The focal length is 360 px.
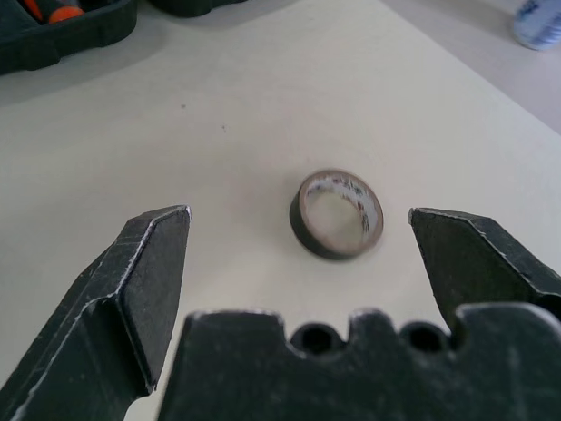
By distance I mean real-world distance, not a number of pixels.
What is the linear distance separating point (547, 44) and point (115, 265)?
15.91 inches

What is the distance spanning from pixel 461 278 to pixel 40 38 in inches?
9.10

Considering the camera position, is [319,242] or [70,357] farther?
[319,242]

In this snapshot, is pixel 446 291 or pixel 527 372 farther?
pixel 446 291

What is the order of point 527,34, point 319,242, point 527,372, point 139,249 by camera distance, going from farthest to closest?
point 527,34
point 319,242
point 139,249
point 527,372

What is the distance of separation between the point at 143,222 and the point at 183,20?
0.217 metres

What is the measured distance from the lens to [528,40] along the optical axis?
31.7cm

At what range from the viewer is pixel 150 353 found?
0.220 ft

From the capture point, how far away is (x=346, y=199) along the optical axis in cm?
20.5

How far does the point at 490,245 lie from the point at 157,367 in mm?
70

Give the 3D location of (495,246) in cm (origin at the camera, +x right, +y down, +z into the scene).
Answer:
(4.2, 0.7, 6.9)

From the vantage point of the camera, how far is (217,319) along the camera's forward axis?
52mm

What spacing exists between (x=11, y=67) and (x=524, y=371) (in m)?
0.253

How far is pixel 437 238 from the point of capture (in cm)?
9.0

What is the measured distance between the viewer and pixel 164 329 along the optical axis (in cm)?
7.6

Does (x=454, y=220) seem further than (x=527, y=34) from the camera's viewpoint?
No

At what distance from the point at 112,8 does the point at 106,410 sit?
8.80 inches

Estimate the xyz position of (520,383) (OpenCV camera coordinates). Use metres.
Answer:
(0.030, 0.022, 0.045)

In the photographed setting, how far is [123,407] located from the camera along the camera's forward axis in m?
0.064

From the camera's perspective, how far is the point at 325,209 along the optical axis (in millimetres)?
197

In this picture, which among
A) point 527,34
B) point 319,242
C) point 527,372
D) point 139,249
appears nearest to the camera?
point 527,372

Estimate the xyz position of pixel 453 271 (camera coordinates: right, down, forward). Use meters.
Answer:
(0.040, 0.014, 0.083)

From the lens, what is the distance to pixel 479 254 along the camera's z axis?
7.3 centimetres
